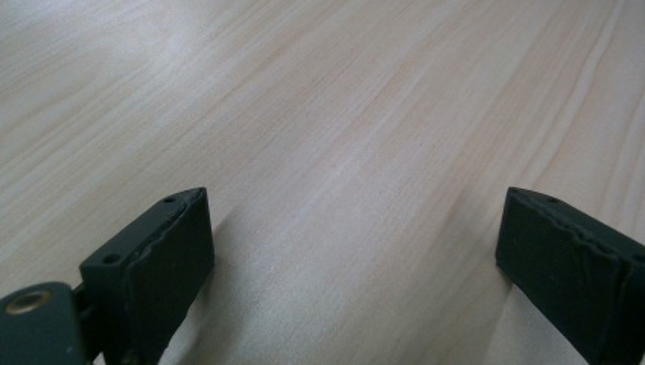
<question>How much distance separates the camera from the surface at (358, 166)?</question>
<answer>Maybe 11.9 centimeters.</answer>
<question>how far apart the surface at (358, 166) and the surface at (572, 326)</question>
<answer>It's about 7.4 centimeters.</answer>
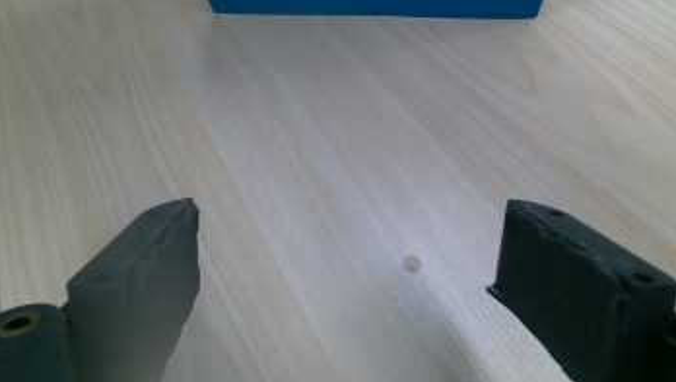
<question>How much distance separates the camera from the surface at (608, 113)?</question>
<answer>Maybe 17.6 centimeters.</answer>
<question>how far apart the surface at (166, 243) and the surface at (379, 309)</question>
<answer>It's about 8.9 centimeters.</answer>
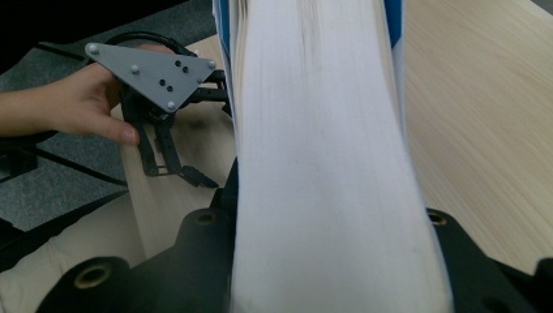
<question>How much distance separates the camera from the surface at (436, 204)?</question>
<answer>Maybe 29.0 centimeters.</answer>
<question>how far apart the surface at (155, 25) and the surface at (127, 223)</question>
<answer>It's about 128.4 centimeters.</answer>
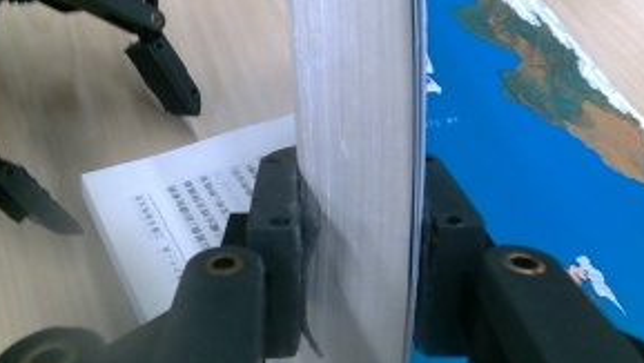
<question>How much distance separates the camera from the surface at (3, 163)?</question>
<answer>Maybe 16.8 centimeters.</answer>
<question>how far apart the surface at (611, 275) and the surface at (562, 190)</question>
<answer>It's about 4.5 centimeters.</answer>
